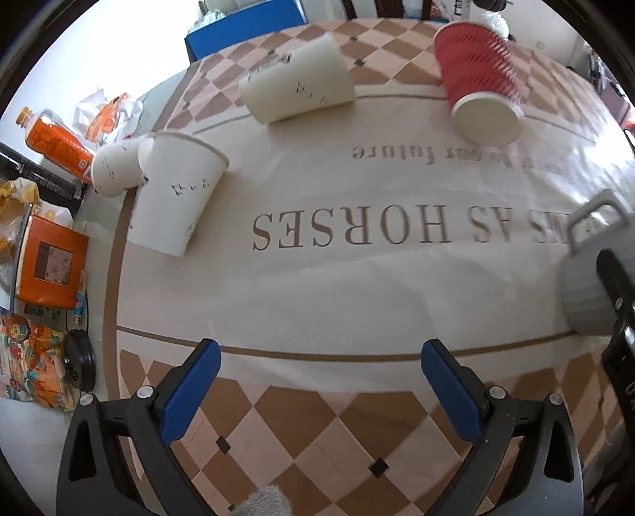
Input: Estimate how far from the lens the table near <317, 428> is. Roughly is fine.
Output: 139 mm
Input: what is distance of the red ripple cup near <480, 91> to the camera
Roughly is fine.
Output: 107 mm
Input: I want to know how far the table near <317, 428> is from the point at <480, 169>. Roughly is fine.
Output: 229 mm
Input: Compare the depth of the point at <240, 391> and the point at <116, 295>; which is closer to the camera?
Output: the point at <240, 391>
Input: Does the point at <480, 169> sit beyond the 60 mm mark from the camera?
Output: yes
